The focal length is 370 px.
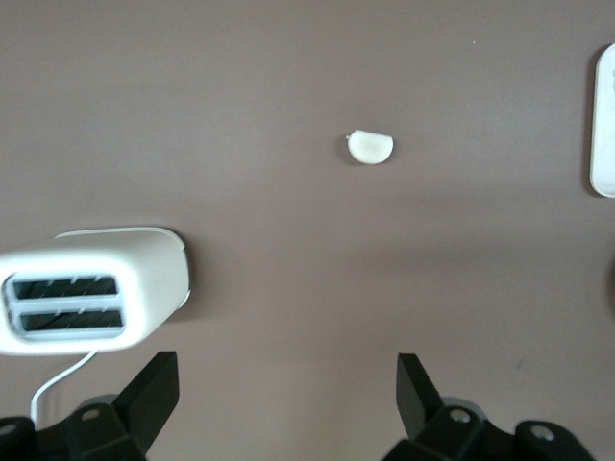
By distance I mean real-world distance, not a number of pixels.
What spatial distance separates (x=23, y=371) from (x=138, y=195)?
1.236ft

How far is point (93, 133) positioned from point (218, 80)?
20.8cm

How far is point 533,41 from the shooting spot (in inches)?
20.67

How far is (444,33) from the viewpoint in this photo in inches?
20.69

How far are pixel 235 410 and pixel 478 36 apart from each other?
2.302ft

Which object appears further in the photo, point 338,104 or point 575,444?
point 338,104

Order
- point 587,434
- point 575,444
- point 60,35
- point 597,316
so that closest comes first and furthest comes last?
point 575,444 → point 60,35 → point 597,316 → point 587,434

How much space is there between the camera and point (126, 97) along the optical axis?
54.9 centimetres

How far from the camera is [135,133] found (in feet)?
1.83

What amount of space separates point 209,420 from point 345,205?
44.0 centimetres

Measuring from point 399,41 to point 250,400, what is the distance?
616 mm

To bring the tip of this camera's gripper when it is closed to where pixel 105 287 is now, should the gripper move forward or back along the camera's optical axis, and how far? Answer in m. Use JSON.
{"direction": "forward", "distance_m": 0.304}

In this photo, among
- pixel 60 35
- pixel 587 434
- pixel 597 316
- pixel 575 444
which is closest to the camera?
pixel 575 444

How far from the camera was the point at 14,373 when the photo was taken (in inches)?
25.00

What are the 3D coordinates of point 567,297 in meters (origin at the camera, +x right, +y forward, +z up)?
(0.412, 0.592, -0.100)

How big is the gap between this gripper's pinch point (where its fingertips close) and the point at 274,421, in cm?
54.6

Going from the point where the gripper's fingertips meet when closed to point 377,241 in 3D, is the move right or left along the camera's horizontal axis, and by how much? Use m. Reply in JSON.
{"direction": "right", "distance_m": 0.114}

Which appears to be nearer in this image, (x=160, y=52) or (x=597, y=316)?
(x=160, y=52)

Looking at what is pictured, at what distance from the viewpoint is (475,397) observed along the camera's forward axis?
626 mm

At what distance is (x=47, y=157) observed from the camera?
1.862 ft

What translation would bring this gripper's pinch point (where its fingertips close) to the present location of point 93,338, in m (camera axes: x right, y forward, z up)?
(-0.263, 0.302, -0.069)

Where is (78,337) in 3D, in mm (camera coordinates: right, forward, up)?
(-294, 467, -130)

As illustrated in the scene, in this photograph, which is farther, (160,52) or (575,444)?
(160,52)

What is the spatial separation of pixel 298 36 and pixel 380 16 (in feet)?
0.39

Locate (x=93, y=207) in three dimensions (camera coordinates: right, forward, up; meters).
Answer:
(-0.340, 0.580, 0.042)

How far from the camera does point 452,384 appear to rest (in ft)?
2.04

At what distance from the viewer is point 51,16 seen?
1.745 ft
